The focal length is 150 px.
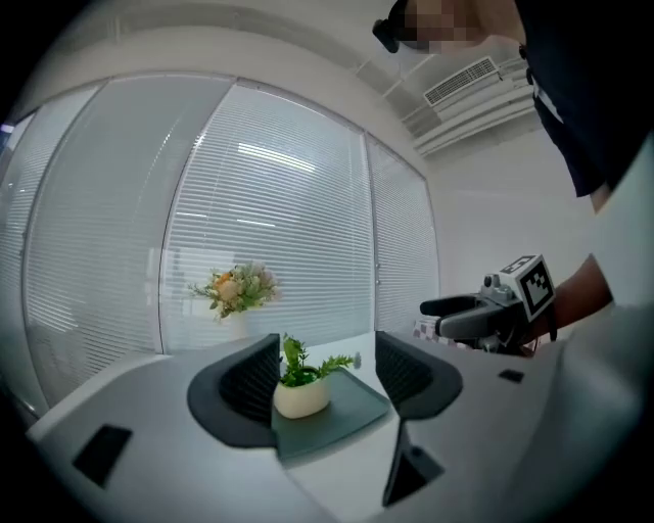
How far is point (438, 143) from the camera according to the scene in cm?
135.2

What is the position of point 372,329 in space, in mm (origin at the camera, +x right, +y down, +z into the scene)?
(272, 432, 886)

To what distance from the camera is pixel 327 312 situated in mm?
745

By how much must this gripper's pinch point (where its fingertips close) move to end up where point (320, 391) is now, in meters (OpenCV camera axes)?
(-0.025, 0.216, 0.147)

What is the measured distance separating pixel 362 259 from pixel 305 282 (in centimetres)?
38.1

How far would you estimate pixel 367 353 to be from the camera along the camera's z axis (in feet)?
1.90

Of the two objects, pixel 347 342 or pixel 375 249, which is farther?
pixel 375 249

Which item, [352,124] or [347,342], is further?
[352,124]

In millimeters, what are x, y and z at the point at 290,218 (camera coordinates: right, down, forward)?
(-179, -199, 698)

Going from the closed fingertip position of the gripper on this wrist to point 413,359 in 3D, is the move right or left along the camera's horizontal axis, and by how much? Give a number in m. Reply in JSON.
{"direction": "right", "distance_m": 0.027}

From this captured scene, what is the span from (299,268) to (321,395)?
0.52 meters

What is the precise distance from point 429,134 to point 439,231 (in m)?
1.25

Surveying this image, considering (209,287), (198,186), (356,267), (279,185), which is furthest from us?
(356,267)

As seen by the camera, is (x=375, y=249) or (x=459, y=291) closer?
(x=375, y=249)

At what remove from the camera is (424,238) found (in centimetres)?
134.5

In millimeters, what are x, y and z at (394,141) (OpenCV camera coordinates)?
(724, -1300, 1355)

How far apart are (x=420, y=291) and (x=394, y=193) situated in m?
0.87

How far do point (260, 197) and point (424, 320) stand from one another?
139.0 cm

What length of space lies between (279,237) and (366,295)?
58.8cm

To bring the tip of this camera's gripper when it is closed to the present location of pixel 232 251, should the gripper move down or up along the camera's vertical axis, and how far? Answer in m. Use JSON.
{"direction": "up", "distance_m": 0.087}

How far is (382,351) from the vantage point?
0.08 metres

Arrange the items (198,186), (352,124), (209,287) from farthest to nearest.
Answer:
1. (352,124)
2. (198,186)
3. (209,287)

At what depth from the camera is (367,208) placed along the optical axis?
973 mm

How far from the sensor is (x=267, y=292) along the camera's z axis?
0.48m

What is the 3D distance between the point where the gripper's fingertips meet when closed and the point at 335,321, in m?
0.70

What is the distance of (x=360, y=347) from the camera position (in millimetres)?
649

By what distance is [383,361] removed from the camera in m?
0.07
